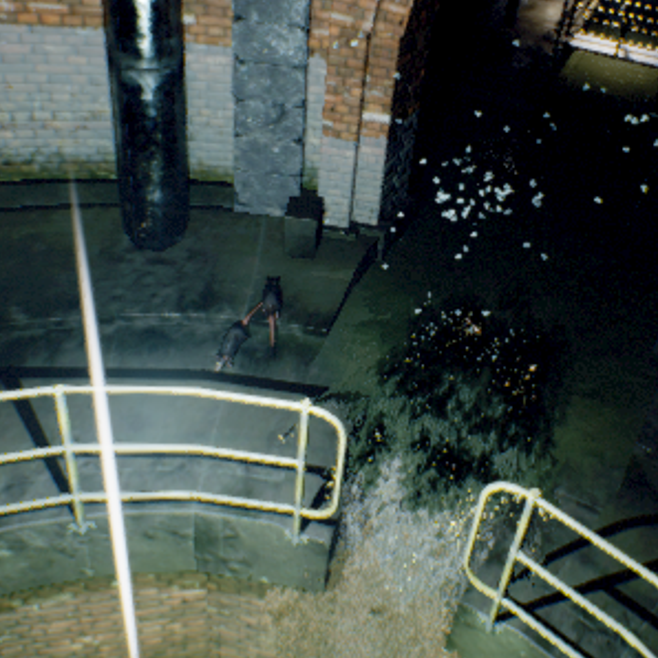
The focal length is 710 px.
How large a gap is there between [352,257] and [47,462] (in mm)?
3271

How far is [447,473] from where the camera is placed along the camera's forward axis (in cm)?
596

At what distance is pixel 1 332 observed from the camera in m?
6.53

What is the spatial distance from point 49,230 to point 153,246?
0.98 meters

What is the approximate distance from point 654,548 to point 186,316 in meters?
4.34

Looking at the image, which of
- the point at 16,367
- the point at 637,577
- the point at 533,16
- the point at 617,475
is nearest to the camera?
the point at 637,577

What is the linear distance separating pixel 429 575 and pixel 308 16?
475 cm

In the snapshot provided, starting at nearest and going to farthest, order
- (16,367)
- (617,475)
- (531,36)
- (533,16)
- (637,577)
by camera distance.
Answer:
(637,577)
(617,475)
(16,367)
(531,36)
(533,16)

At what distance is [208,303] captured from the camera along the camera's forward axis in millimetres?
6835

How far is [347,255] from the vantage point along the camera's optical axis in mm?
7286

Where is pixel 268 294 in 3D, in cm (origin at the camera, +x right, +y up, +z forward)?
(-52, 35, 663)

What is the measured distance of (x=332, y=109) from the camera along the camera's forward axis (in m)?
6.69

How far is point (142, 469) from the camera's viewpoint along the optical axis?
5.54 metres

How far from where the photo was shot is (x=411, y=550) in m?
5.62

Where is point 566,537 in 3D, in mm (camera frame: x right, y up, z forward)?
(1754, -1490, 5236)

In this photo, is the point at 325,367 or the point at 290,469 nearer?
the point at 290,469

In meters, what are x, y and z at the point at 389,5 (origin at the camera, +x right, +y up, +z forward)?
(0.55, 2.95, 6.06)

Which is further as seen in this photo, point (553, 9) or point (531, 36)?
point (553, 9)

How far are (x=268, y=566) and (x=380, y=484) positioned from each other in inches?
41.2

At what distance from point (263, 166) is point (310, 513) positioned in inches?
141

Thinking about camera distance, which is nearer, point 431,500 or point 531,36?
point 431,500

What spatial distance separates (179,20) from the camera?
601cm

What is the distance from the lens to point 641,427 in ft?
19.7
